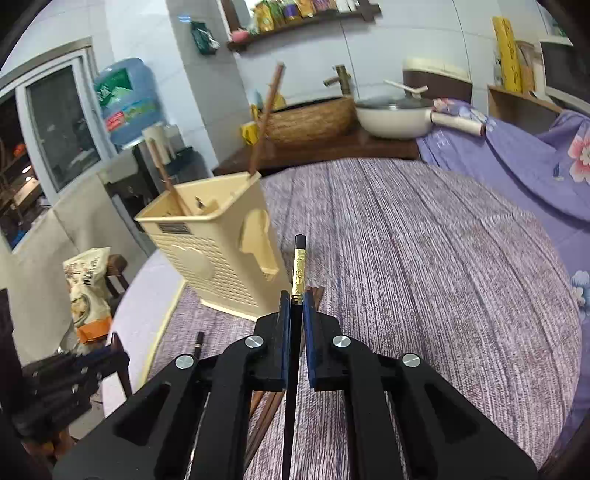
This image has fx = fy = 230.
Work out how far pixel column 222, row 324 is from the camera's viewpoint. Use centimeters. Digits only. 26.4
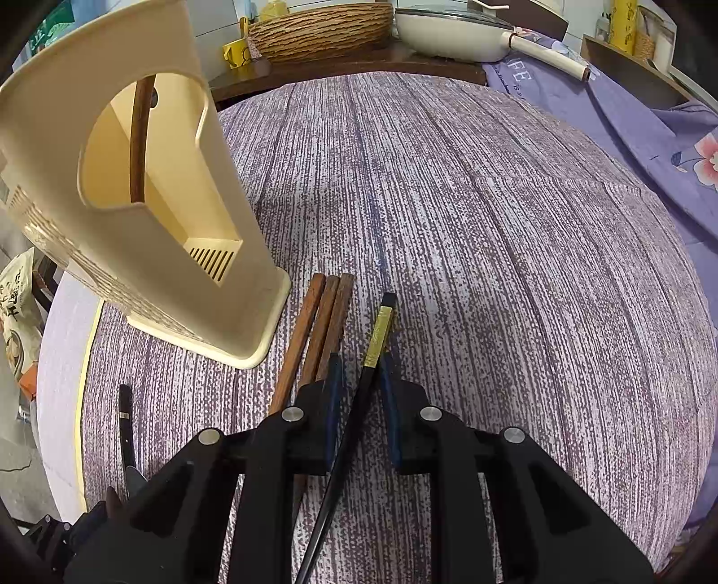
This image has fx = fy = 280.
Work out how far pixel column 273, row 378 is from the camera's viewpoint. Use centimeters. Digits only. 13.1
